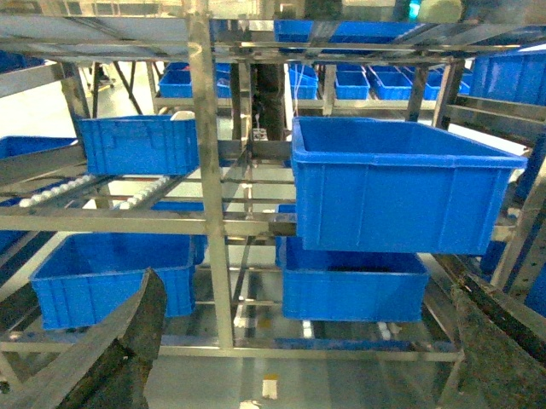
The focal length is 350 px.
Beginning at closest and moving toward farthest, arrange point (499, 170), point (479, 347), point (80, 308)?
point (479, 347)
point (499, 170)
point (80, 308)

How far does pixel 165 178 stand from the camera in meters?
1.021

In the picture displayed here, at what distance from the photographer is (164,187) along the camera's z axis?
98.7cm

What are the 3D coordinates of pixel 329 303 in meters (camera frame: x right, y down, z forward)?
(0.138, 0.260, 0.997)

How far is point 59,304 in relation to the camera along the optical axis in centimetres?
91.9

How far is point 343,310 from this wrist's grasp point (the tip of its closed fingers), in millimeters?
959

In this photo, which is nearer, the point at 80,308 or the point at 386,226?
the point at 386,226

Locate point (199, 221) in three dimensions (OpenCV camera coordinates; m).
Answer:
(-0.173, 0.017, 0.728)

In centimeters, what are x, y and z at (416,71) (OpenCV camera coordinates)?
(46.3, -49.2, 118.4)

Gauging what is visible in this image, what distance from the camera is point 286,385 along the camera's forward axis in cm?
110.6

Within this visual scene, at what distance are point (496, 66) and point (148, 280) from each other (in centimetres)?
133.4

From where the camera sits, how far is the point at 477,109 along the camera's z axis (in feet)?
3.483

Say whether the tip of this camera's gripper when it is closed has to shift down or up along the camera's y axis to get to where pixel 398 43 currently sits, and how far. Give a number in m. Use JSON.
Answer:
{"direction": "up", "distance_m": 0.406}

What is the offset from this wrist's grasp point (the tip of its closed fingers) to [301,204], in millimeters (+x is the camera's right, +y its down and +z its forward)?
(25, -39, 481)

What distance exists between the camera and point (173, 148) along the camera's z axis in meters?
1.006

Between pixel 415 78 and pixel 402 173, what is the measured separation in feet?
2.748

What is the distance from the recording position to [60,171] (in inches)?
45.86

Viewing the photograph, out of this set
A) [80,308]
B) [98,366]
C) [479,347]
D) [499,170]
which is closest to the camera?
[98,366]

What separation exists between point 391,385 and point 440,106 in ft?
3.080

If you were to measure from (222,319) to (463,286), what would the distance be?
847 mm

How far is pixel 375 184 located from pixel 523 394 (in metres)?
0.471

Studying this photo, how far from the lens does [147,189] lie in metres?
0.911

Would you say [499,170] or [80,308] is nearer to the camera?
[499,170]

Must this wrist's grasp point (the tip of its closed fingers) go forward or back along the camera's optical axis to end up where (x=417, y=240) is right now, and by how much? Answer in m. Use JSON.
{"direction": "forward", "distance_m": 0.473}

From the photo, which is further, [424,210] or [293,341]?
[293,341]

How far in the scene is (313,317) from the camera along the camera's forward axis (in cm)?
101.2

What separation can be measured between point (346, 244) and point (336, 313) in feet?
1.635
